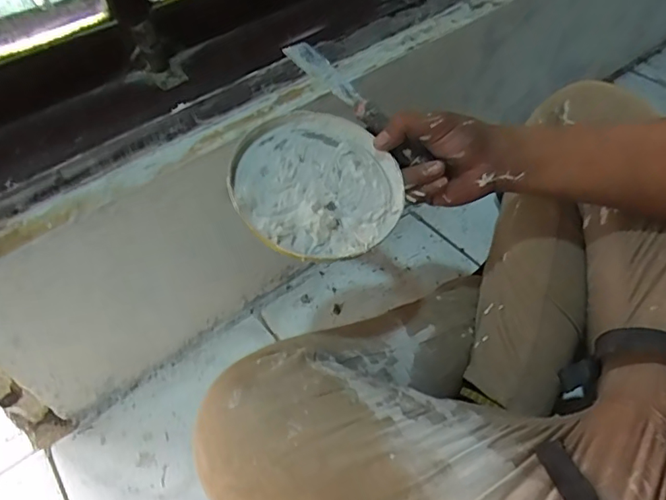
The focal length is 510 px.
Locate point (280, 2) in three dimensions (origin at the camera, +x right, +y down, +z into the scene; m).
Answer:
(-0.064, -0.304, 0.626)

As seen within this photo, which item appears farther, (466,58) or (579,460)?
(466,58)

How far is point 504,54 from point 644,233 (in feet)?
1.325

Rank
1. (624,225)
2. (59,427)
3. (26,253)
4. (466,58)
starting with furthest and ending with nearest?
(466,58)
(59,427)
(624,225)
(26,253)

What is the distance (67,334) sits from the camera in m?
0.555

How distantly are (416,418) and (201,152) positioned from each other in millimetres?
340

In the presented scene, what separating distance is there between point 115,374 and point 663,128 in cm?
67.3

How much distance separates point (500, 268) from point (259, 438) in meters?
0.342

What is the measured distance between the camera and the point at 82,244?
50.4cm

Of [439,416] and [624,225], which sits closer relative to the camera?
[439,416]

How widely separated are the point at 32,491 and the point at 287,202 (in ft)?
1.603

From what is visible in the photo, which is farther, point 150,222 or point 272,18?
point 272,18

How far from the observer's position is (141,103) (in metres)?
0.545

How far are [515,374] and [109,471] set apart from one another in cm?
49.3

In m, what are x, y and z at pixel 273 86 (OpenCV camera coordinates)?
(-0.068, -0.189, 0.587)

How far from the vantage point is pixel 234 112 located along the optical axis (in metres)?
0.567

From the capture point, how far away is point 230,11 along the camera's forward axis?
59.0 cm

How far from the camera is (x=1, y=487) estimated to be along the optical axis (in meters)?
0.610

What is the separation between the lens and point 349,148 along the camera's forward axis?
1.595 ft

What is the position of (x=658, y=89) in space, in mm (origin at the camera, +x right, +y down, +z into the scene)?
(695, -343, 1088)

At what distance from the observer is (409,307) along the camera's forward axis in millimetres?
615

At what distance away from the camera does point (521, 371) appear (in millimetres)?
546

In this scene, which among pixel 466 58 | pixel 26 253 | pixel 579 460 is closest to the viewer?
pixel 579 460
